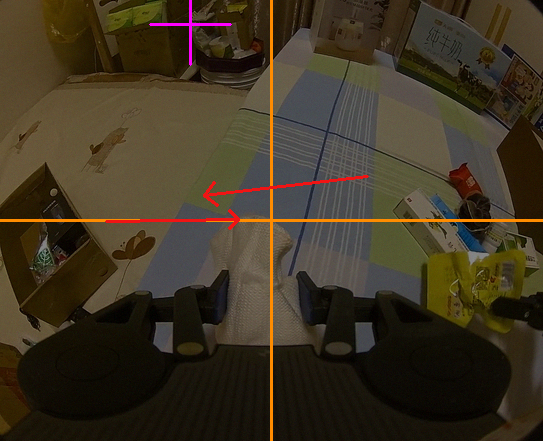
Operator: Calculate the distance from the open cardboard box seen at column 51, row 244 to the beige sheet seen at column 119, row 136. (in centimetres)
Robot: Approx. 40.6 centimetres
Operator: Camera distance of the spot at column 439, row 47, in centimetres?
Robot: Approx. 37.5 centimetres
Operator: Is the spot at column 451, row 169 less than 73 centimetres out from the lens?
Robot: Yes
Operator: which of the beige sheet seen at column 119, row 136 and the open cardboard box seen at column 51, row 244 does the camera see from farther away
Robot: The beige sheet
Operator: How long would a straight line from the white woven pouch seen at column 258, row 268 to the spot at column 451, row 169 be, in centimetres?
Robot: Approx. 37.1 centimetres
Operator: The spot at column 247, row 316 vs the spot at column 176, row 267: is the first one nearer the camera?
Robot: Yes
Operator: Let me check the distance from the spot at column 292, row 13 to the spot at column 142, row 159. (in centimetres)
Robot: Approx. 120.3 centimetres
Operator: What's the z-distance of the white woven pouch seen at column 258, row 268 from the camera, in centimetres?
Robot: Approx. 13.2 centimetres
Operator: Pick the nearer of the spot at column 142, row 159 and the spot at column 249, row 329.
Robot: The spot at column 249, row 329
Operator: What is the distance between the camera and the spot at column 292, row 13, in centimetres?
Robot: Approx. 108.8 centimetres
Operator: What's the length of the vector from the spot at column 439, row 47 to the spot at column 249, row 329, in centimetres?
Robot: Approx. 64.9 centimetres
